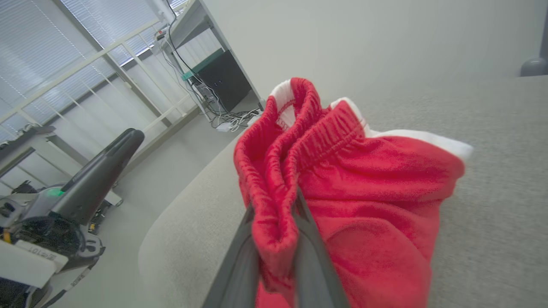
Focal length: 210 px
> Is point <456, 88> less than 55 cm out from the lens?
yes
> Estimate depth: point <78, 188>.
14.7 cm
> Identify whichever of point <49, 98> and point <180, 277> lies farther from the camera.
point <49, 98>
> Compute the depth of point <202, 103> in camera coordinates.
207.1 cm
> Point <395, 54> vs point <428, 206>: is the first one farther from the camera?
yes
> How far is it from point <202, 103> over to point <78, 188>?
211.1 cm
> Can you estimate how far point <49, 98> is from point <456, 88>?
338.7 cm
